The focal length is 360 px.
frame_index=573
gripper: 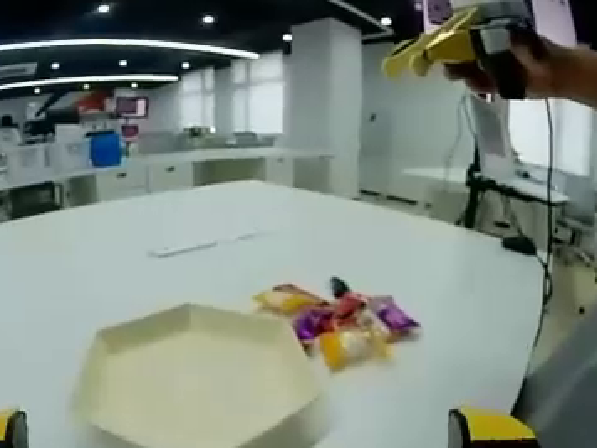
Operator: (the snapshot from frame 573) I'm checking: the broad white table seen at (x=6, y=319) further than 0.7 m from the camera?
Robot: no
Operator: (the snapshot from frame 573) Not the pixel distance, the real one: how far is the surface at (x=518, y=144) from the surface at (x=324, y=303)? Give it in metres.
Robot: 4.57 m
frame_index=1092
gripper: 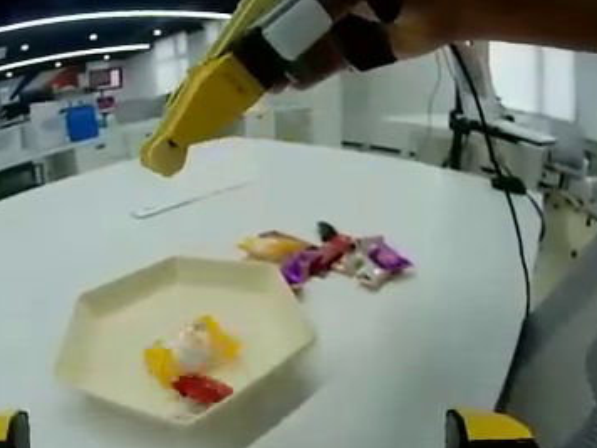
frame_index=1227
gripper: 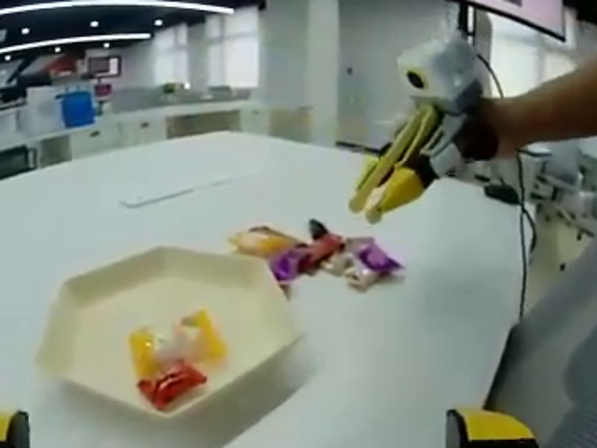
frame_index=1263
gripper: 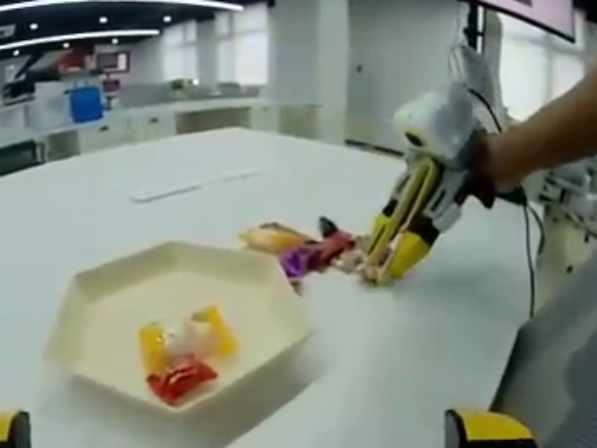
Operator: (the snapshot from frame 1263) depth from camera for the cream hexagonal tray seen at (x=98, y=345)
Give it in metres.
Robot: 0.24 m
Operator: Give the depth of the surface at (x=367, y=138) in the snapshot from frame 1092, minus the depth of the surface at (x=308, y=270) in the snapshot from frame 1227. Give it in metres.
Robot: 4.71 m
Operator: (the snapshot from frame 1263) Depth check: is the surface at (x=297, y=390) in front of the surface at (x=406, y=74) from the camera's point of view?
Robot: yes
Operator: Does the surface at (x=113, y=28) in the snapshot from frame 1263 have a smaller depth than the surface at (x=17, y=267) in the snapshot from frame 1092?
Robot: no
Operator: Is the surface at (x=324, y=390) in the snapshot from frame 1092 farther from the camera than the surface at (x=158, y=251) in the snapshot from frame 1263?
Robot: no
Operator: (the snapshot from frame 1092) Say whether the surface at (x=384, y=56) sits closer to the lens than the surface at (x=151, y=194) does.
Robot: yes
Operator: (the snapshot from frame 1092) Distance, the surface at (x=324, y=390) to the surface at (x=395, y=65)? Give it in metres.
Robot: 5.11 m
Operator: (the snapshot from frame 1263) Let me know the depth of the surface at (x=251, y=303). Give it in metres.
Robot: 0.32 m
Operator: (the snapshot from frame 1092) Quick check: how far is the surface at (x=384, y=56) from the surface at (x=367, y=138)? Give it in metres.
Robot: 5.12 m
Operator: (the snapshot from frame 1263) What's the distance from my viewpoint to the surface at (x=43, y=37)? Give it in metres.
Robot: 4.53 m
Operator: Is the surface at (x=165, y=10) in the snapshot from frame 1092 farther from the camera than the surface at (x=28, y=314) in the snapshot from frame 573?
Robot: yes
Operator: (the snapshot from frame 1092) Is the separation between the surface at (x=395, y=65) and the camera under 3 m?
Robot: no
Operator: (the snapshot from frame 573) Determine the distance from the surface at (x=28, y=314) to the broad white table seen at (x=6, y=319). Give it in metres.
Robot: 0.04 m
